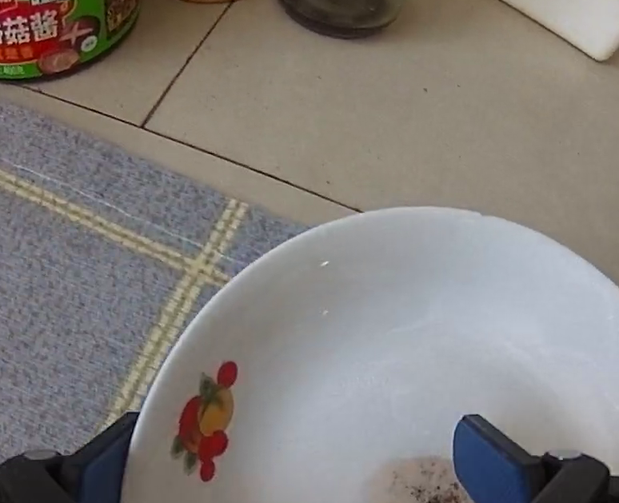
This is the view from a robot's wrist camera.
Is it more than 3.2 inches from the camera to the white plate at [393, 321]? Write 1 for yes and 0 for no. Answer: 1
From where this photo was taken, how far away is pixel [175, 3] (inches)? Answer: The camera is 10.7 inches from pixel [175, 3].
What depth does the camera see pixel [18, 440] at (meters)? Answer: About 0.163 meters.
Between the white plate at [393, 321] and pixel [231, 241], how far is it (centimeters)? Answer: 7.1 centimeters or so.
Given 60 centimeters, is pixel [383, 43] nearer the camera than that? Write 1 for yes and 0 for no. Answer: 1
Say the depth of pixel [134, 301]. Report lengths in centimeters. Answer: Pixel [134, 301] sits about 19.3 centimeters away.
